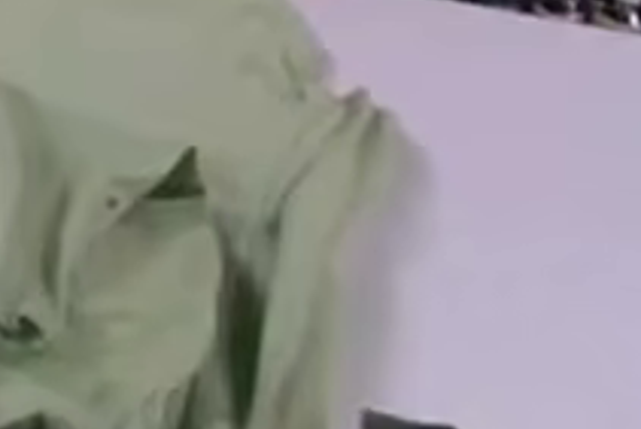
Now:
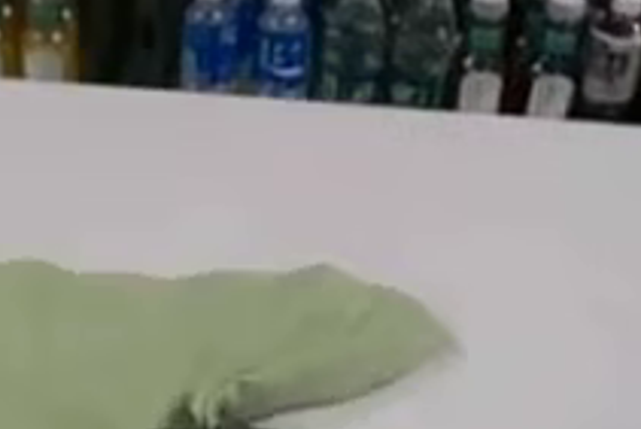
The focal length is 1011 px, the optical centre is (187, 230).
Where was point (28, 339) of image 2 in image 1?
out of view
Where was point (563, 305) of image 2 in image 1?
[347, 81]
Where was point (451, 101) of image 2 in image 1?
hidden
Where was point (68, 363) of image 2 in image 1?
[15, 67]
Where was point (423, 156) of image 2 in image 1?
out of view
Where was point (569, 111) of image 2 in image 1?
hidden
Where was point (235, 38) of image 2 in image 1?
out of view
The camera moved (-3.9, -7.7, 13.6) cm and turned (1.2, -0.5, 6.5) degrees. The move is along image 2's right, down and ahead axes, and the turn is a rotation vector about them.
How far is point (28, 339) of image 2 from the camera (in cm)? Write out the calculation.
In image 1: out of view, so can't triangulate
Depth by eye ≈ 24.9 cm
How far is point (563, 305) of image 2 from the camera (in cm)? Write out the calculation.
In image 1: (347, 81)
Lens distortion: small
With the camera's turn undone = (347, 81) rotated by (-1.2, 0.5, -6.5) degrees = (339, 85)
Disparity in x = 339 - 563 = -224 px
Pixels from centre = 339 - 187 = 152 px
Depth = (focal length × move right - pixels from centre × move ahead) / disparity = (1011 × (-3.9) - 152 × 13.6) / (-224) = (-3942.9 - 2067.2) / (-224) = -6010.1 / (-224) = 26.8 cm
